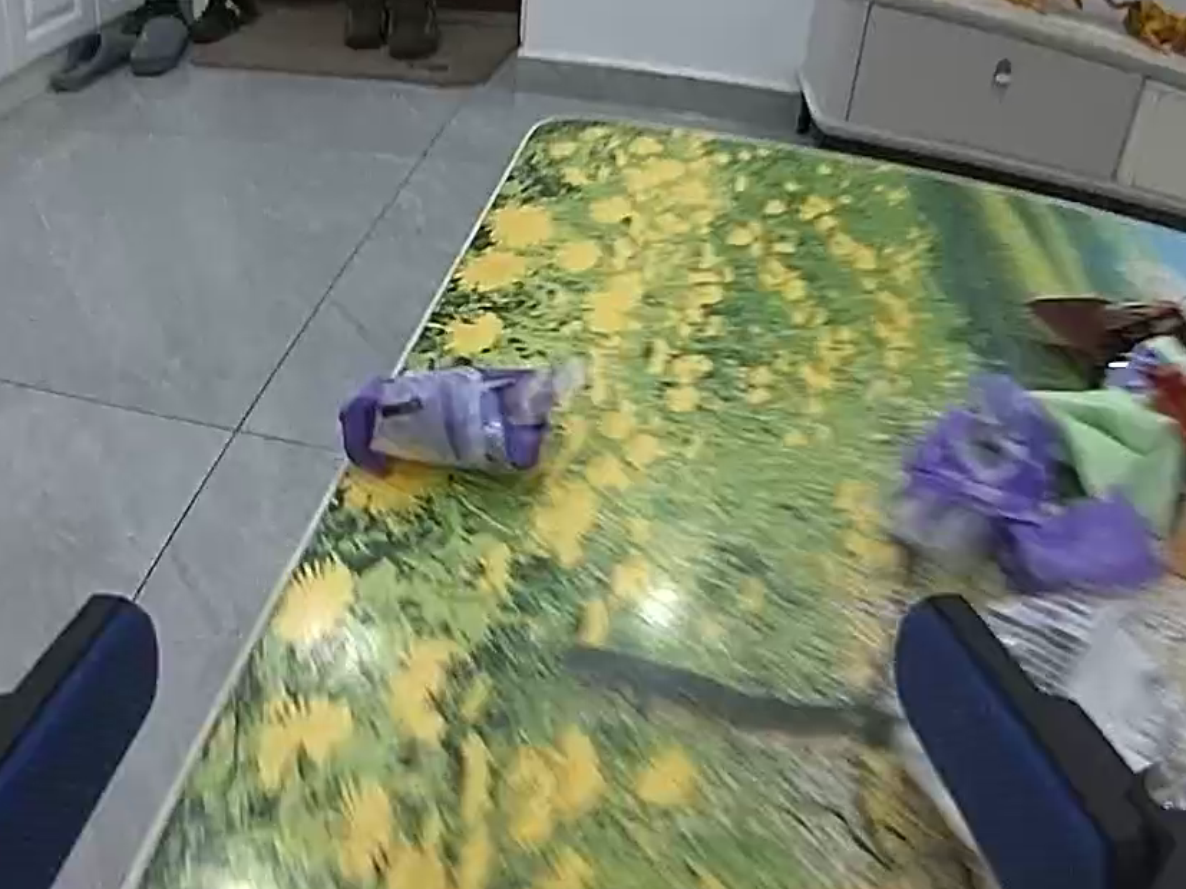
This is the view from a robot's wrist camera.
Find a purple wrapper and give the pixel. column 456, row 415
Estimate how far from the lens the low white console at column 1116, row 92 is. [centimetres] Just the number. 135
